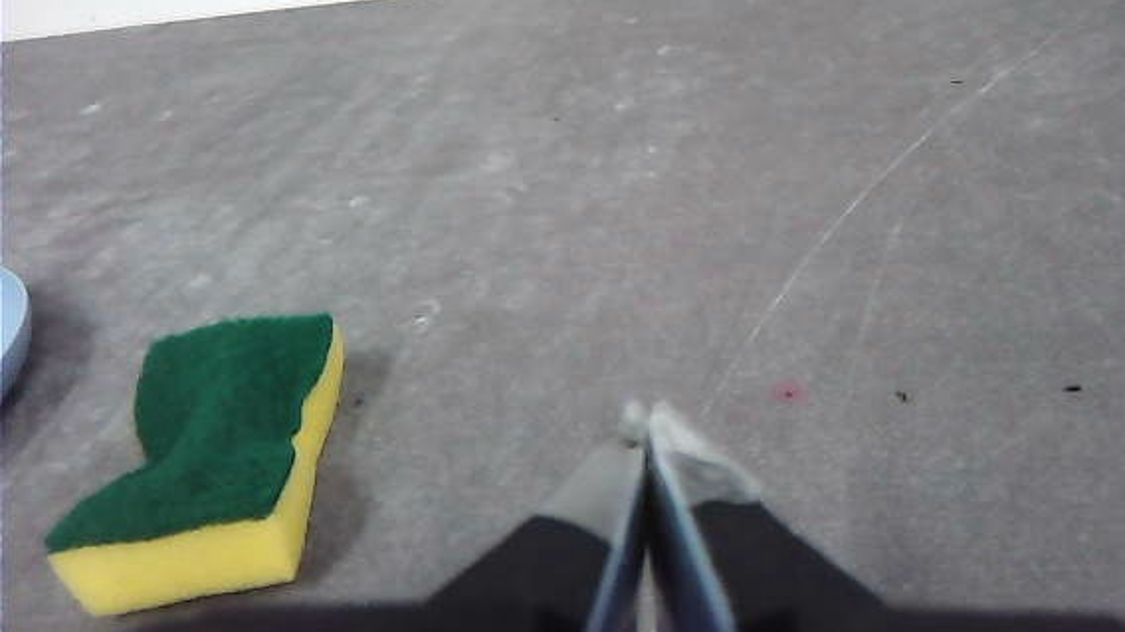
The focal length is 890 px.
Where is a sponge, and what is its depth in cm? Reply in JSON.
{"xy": [234, 393], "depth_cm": 29.4}
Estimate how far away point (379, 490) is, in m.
0.30
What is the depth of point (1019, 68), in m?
0.49
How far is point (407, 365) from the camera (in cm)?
35.0
